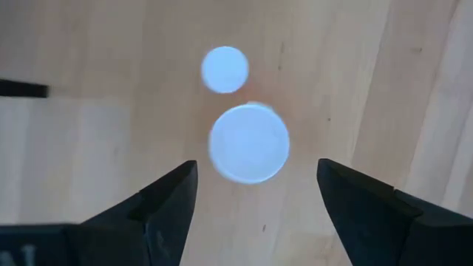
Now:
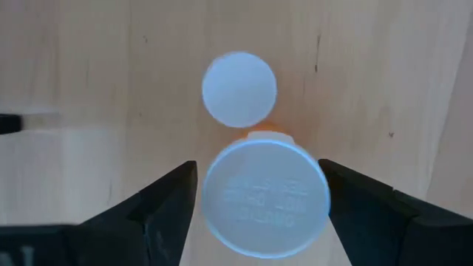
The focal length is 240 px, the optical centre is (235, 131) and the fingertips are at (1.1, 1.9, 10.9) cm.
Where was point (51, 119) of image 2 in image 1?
[71, 91]
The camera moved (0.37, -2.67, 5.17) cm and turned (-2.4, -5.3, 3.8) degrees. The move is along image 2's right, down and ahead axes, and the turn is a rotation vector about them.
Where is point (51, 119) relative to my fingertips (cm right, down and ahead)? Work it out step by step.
In image 1: (71, 91)
Lens distortion: small
Without the rotation = (71, 91) rotated by (2.4, 5.3, -3.8) degrees = (98, 93)
Disparity in x = 98 − 51 = 47 px
Pixels from centre = 98 − 235 = -137 px
Depth = (focal length × move right − pixels from centre × move ahead) / disparity = (240 × 0.37 − (-137) × 5.17) / 47 = (88.8 − (-708.29)) / 47 = 797.09 / 47 = 17.0 cm
Right of the camera ≈ -13.2 cm
Down from the camera ≈ -0.9 cm
Offset = (right, down, depth) − fingertips = (-13.2, -0.9, 17.0) − (1.1, 1.9, 10.9) = (-14.3, -2.8, 6.1) cm
If I closed now, would that point be between the fingertips? no
